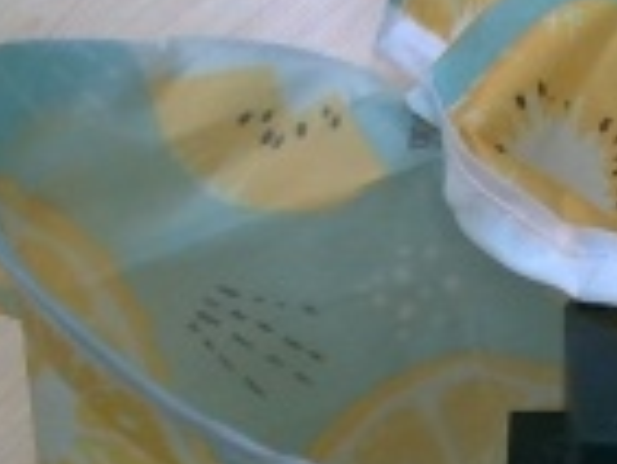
Can you tell me which is farther away, the surface at <540, 444> or the surface at <72, 6>?
the surface at <72, 6>
Of the surface at <242, 37> and the surface at <505, 194>, which is a longer way from the camera?
the surface at <242, 37>
Distance from the surface at <614, 378> to the surface at <242, 37>? No need to be exact.
28 cm
What is the depth value of the surface at <614, 378>? No need to be exact.
9 cm
How far does the surface at <575, 457> lie from the point of view of this shot? No need to be exact.
8 cm
